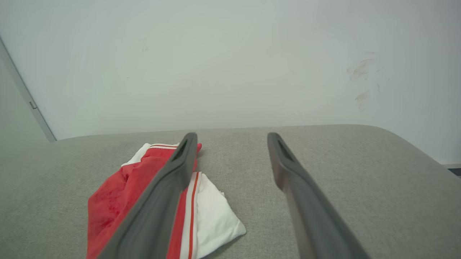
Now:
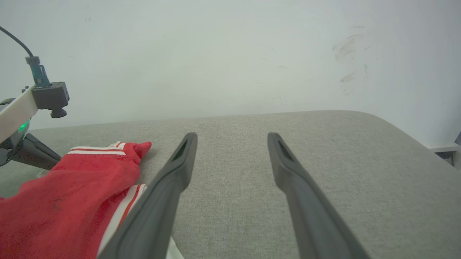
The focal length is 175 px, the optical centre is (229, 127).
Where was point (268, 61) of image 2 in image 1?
[289, 82]
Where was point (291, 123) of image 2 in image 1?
[310, 133]
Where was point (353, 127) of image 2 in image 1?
[362, 138]
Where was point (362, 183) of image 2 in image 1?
[365, 178]
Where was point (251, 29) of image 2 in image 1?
[275, 56]
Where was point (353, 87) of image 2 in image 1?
[367, 104]
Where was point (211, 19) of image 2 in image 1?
[242, 49]
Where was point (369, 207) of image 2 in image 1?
[369, 193]
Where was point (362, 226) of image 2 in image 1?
[362, 204]
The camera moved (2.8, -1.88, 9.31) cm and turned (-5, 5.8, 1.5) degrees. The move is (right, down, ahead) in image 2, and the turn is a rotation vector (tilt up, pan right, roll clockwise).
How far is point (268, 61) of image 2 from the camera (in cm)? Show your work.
Same point in image 1: (289, 82)
Lens distortion: small
Without the rotation = (289, 82) rotated by (5, -5.8, -1.5) degrees = (270, 66)
Parallax in y = 66 - 61 = 5 px, too small to triangulate
Depth: about 52.3 cm
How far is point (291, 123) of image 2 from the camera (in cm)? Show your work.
Same point in image 1: (310, 133)
Lens distortion: small
Without the rotation = (310, 133) rotated by (5, -5.8, -1.5) degrees = (289, 116)
Parallax in y = 116 - 123 = -7 px, too small to triangulate
Depth: about 36.0 cm
